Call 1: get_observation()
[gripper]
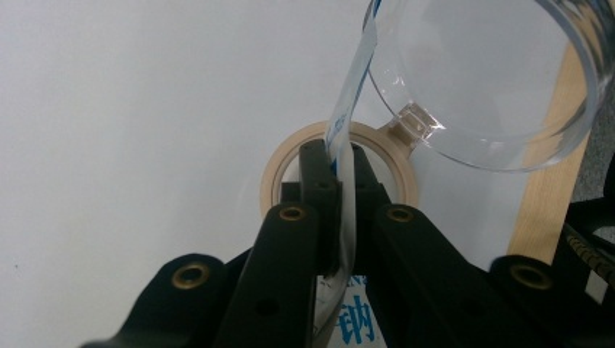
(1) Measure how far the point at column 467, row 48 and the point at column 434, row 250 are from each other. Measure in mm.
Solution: 249 mm
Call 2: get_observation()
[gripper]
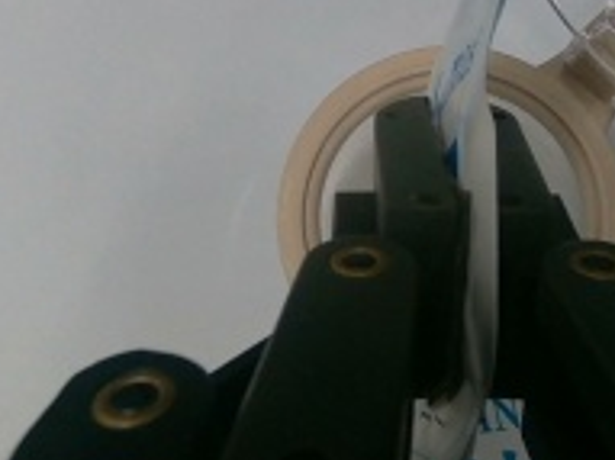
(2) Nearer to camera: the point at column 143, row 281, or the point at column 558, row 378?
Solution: the point at column 558, row 378
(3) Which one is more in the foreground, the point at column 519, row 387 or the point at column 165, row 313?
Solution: the point at column 519, row 387
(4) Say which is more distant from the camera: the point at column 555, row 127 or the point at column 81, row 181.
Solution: the point at column 81, row 181
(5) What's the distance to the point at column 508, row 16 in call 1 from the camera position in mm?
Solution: 258 mm
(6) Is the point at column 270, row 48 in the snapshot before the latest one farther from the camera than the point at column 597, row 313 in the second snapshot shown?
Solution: yes
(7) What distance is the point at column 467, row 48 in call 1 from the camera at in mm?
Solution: 258 mm
